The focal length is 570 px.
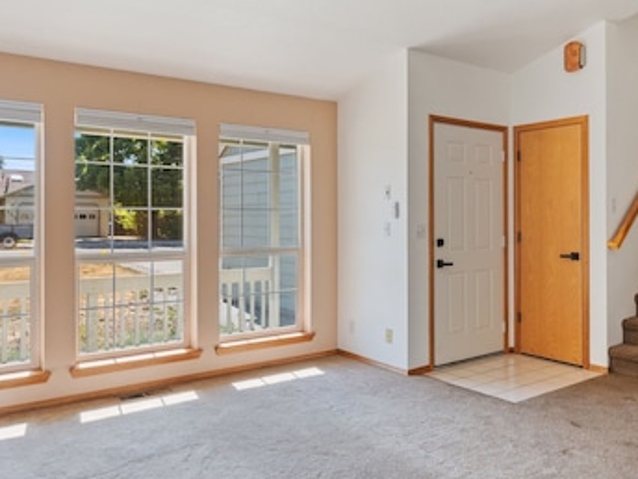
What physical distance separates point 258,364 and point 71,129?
7.85 feet

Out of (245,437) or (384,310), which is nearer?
(245,437)

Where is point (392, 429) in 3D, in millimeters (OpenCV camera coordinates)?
(451, 1151, 3520)

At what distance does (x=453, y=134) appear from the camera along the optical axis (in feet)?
16.1

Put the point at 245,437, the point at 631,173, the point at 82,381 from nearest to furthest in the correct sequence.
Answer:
the point at 245,437 < the point at 82,381 < the point at 631,173

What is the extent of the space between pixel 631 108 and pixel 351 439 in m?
3.73

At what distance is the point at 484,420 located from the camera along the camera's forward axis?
12.0 ft

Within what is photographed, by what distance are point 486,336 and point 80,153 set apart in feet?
12.3

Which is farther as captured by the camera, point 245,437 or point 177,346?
point 177,346

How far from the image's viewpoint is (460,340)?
5.01 metres

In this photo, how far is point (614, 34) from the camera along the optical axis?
464cm

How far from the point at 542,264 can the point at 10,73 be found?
448cm

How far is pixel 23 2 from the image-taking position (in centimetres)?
333

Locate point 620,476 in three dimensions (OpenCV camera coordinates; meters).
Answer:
(1.49, 1.17, 2.84)

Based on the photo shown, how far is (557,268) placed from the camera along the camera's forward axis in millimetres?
5008

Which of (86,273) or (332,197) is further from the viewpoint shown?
(332,197)

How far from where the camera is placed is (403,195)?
15.2 feet

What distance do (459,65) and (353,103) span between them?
0.98 m

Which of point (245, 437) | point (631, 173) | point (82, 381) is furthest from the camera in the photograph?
point (631, 173)

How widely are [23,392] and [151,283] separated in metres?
1.13

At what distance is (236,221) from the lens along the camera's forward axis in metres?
4.95

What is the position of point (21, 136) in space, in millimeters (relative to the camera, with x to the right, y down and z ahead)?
(-2038, -713, 3965)

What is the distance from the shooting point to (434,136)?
4.77 metres
